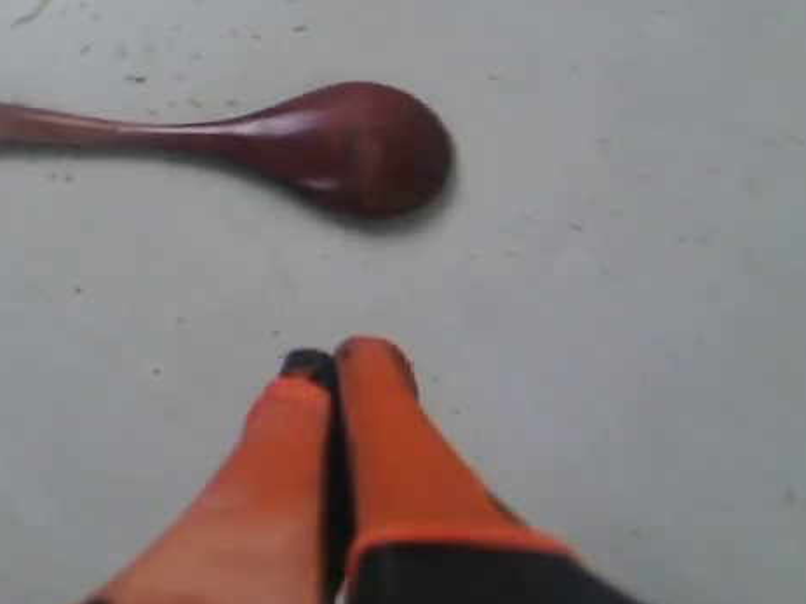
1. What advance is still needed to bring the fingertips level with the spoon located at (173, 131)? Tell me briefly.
148 mm or so.
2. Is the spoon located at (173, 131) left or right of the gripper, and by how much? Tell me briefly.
Maybe 47 mm to the left.
